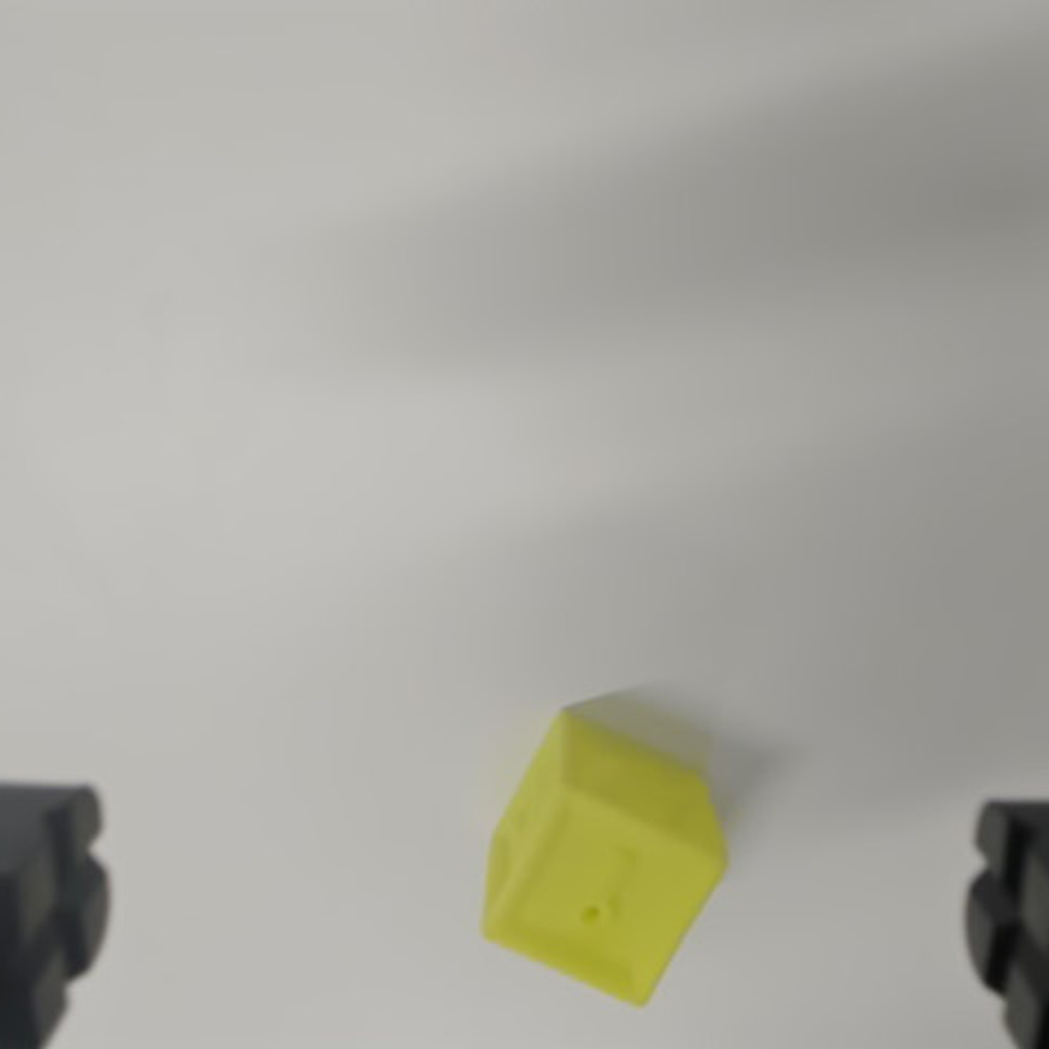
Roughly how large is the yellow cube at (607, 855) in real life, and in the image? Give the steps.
Actual size ~ 7.6 cm
Opposite edges: (553, 965), (659, 752)
Apparent size = sqrt((659 - 553)**2 + (965 - 752)**2) = 238 px
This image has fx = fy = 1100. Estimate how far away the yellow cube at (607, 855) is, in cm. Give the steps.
Depth = focal length * actual size / apparent size = 1100 * 7.6 / 238 = 35.1 cm
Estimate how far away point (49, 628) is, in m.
0.359
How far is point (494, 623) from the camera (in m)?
0.359
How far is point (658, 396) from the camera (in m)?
0.341
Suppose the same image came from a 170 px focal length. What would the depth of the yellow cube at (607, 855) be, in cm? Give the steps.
Depth = focal length * actual size / apparent size = 170 * 7.6 / 238 = 5.4 cm
